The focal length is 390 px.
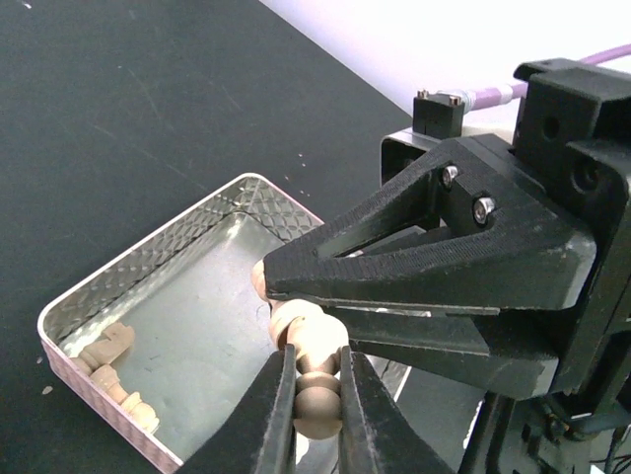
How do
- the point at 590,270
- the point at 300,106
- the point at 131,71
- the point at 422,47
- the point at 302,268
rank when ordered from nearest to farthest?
1. the point at 590,270
2. the point at 302,268
3. the point at 131,71
4. the point at 300,106
5. the point at 422,47

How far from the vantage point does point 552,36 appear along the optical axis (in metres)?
0.45

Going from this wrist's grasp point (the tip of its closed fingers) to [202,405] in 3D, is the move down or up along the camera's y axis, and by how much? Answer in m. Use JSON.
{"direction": "down", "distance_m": 0.063}

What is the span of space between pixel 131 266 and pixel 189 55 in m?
0.30

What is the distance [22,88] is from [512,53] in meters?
0.52

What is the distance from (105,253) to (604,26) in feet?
1.77

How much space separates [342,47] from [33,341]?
555 mm

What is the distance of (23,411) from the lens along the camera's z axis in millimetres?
194

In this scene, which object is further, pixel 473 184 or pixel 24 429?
pixel 24 429

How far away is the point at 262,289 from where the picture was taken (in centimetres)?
11.6

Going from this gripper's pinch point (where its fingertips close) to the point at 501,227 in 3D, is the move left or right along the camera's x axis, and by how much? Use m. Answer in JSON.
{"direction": "right", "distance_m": 0.043}

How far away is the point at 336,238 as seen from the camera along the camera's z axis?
0.387 ft

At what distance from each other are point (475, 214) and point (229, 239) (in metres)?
0.22

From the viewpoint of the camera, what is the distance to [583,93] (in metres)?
0.09

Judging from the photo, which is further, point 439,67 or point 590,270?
point 439,67

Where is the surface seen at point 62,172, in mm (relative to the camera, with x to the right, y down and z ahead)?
(-187, -50, 282)

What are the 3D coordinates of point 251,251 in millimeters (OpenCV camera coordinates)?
(-50, 9, 301)

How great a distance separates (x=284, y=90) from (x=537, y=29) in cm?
30.6

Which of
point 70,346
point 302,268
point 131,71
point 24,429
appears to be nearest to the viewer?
point 302,268

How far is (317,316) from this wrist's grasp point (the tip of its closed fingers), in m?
0.01

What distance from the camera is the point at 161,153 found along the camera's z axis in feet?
1.08

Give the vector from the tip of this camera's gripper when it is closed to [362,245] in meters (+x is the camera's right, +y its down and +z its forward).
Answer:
(0.014, -0.031, 0.029)

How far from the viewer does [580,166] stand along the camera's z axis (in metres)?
0.09

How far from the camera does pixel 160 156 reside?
1.072 feet

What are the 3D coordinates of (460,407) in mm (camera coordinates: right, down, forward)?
(109, 126, 291)

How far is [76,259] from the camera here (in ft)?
0.82
